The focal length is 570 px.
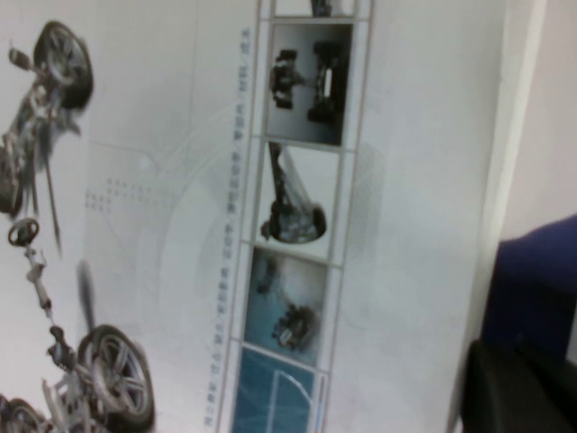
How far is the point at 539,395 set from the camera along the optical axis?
0.09 m

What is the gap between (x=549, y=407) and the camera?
8.8 cm

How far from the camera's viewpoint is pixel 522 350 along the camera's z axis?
0.357 feet

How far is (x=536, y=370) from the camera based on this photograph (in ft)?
0.33

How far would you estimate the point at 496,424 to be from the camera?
87mm

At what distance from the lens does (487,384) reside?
0.329 feet

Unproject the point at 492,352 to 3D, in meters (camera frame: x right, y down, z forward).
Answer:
(0.038, 0.026, 0.108)

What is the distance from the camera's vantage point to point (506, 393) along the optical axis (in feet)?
0.30

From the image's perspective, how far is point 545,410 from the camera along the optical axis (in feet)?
0.28

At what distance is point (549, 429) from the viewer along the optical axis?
82 mm
